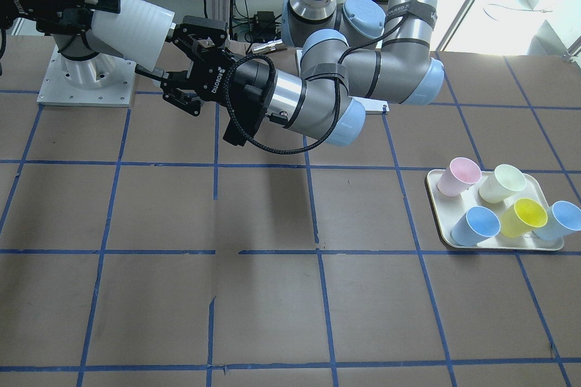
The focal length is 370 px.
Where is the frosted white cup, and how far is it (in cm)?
(137, 33), 44.8 cm
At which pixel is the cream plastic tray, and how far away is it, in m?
(466, 220), 0.844 m
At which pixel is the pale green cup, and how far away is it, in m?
(506, 180), 0.933 m
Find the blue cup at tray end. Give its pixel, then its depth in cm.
(564, 217), 87.9 cm
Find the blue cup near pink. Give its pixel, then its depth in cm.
(479, 223), 87.6 cm
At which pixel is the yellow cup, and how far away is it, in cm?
(525, 214), 88.5 cm
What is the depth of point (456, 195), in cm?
94.5
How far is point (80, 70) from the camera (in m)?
1.023
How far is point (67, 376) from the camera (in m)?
0.712
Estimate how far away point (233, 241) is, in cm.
86.4
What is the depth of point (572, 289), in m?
0.843
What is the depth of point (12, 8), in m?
0.435
